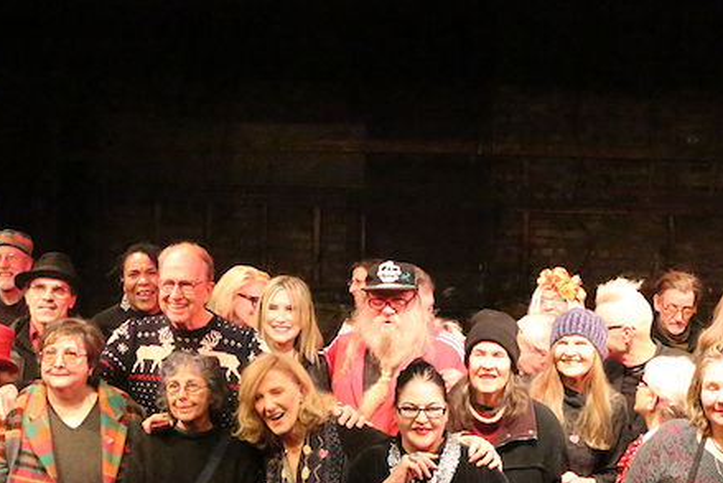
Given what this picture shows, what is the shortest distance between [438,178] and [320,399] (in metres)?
4.29

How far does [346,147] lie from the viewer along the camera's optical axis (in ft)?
27.7

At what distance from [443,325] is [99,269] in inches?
154

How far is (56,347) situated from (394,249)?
4257 millimetres

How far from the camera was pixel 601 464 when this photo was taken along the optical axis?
14.5 feet

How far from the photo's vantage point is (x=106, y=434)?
431 centimetres

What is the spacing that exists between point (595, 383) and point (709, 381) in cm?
71

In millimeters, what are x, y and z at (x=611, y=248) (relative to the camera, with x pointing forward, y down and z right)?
(8322, 45, 1655)

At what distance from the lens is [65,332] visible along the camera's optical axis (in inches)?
168

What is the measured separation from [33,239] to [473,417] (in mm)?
5017

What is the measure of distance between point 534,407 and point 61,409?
1601mm

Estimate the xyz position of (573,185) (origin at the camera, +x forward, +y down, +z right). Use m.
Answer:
(8.32, -0.37, 1.40)

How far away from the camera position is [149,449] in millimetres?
4165

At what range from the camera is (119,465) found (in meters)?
4.27

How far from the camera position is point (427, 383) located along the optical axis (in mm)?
3854

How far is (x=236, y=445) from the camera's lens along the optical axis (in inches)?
163

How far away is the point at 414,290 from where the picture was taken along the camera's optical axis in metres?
4.82

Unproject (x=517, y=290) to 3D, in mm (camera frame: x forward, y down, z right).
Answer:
(8293, 325, 1029)
